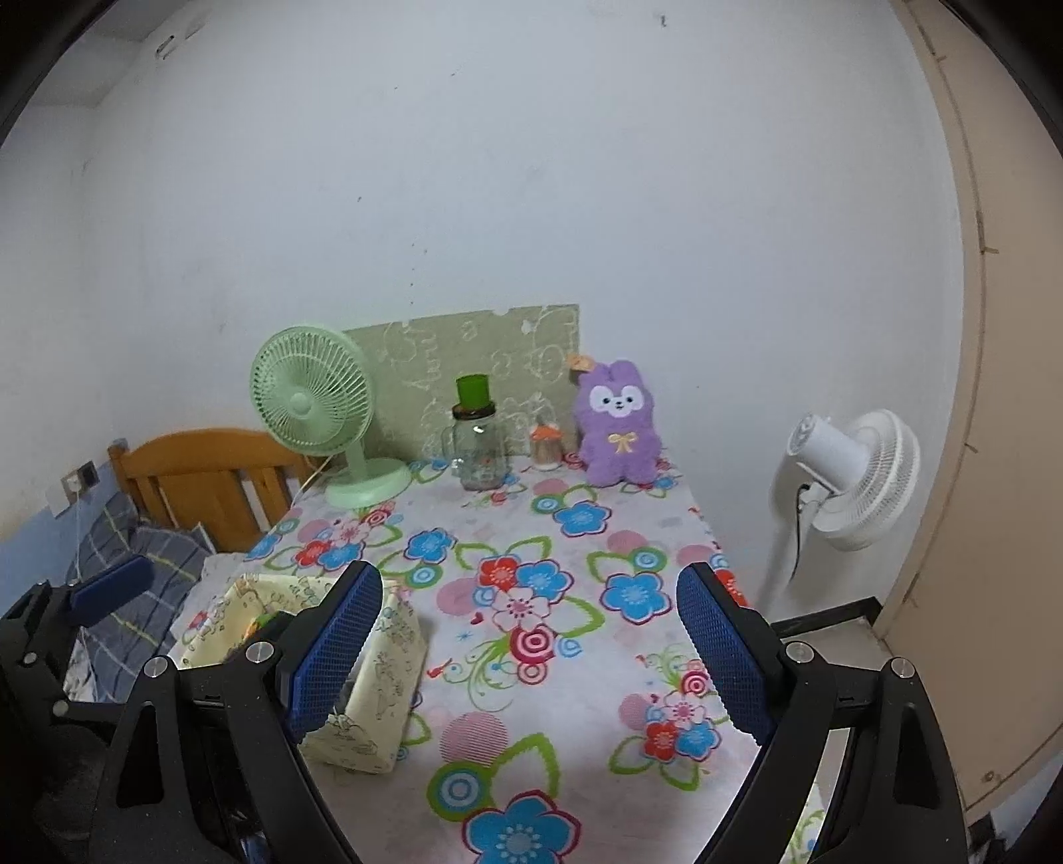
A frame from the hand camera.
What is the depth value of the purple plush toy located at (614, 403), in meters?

The camera is 0.671 meters from the purple plush toy located at (614, 403).

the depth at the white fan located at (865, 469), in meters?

It's roughly 0.569 meters from the lens.

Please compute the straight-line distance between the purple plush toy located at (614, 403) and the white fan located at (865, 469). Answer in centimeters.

roughly 50.4 centimeters

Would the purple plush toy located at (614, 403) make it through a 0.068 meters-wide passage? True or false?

false

